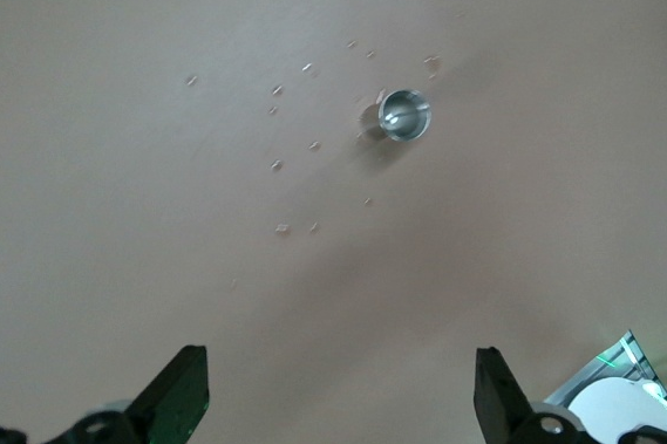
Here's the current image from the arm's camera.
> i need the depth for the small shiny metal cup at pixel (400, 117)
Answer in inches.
20.5 in
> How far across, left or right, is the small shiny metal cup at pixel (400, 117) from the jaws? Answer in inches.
1.6 in right
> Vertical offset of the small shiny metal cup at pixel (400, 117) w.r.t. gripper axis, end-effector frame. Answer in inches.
4.2 in up
